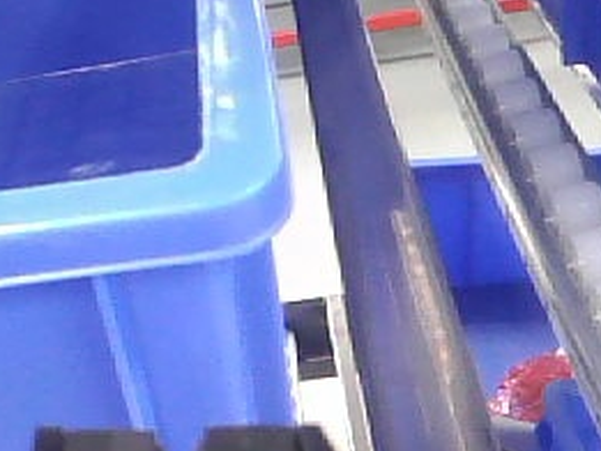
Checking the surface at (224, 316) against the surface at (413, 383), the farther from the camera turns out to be the surface at (413, 383).
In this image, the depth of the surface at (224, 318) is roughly 10.2 in.
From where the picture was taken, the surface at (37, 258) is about 9.3 in away.
